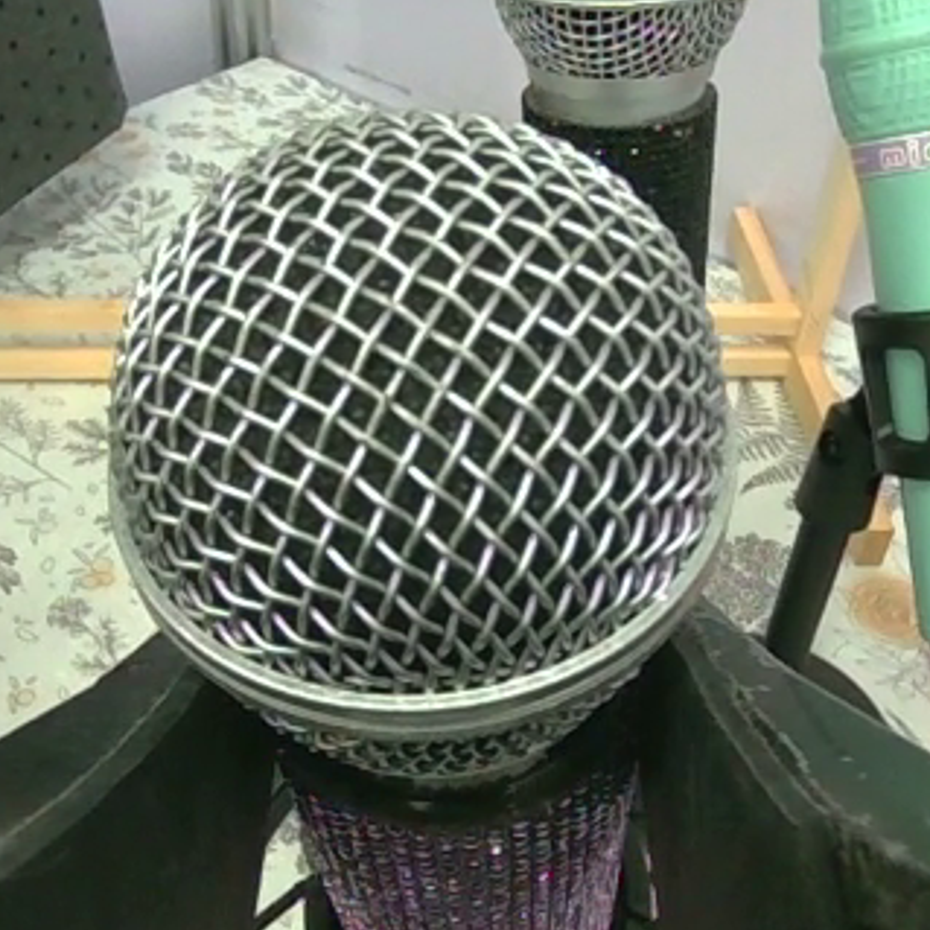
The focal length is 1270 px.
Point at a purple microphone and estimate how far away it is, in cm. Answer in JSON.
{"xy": [418, 441], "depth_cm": 8.1}
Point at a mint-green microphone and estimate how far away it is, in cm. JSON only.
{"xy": [908, 7], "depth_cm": 31.3}
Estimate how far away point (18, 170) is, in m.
0.68
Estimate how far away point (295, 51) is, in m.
0.94
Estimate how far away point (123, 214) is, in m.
0.76
